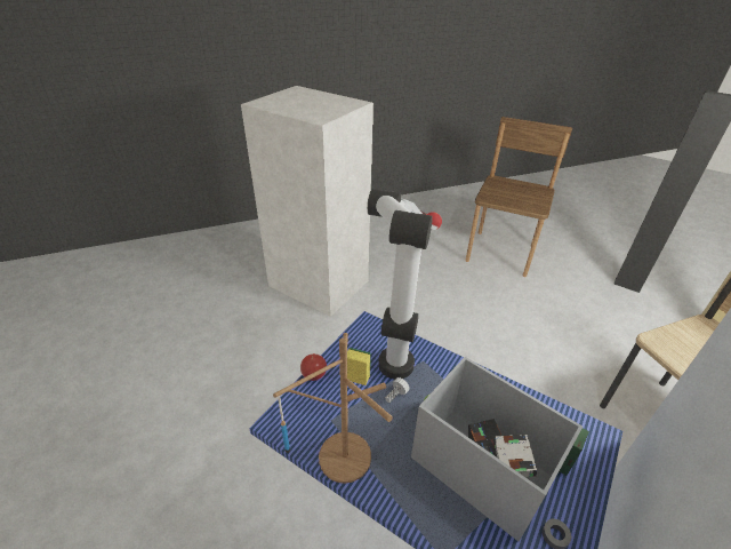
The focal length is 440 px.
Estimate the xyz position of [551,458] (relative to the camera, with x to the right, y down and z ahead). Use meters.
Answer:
(0.453, 0.447, 1.067)

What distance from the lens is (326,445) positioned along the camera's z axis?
113.9 centimetres

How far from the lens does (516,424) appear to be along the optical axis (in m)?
1.094

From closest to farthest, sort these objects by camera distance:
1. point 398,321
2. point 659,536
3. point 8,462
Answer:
1. point 659,536
2. point 398,321
3. point 8,462

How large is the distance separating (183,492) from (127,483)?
23.6 cm

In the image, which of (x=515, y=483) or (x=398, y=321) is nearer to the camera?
(x=515, y=483)

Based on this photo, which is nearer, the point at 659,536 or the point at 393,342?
the point at 659,536

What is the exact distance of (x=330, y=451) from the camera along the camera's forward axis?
1.126 metres

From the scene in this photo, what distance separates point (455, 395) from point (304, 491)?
90.6 cm

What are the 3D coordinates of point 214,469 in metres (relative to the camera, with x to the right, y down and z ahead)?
(-0.621, 0.799, 1.795)

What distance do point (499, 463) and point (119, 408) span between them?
1811 millimetres

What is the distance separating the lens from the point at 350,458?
1.113 m

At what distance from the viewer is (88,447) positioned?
185.9cm

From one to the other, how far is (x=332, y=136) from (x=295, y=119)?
0.177 metres

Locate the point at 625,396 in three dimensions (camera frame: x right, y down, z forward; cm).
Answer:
(125.9, 59.0, 211.9)

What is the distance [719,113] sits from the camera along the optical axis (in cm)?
208.1

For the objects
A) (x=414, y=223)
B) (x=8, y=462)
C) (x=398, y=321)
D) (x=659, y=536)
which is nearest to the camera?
(x=659, y=536)

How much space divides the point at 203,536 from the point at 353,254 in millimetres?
1480

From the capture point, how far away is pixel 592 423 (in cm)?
122.0

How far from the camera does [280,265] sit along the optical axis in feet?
8.297

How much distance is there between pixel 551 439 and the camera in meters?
1.038

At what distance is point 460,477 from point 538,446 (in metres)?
0.219
